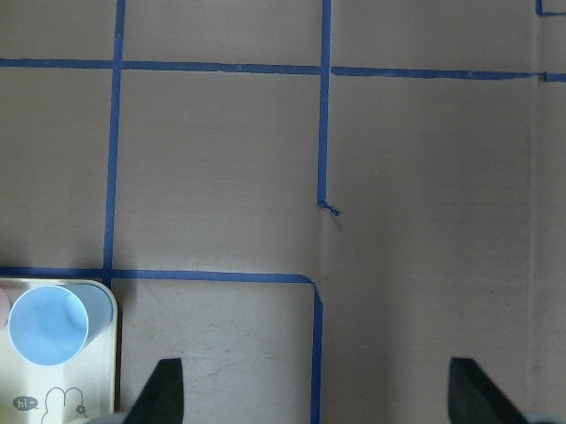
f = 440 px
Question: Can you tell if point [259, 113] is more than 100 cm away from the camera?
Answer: No

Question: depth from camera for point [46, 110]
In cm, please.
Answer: 50.1

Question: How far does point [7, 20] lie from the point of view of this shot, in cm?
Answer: 50.6

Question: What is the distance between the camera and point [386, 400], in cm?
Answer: 48.5

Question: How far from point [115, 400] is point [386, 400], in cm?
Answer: 30.3

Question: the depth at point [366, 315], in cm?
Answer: 48.9

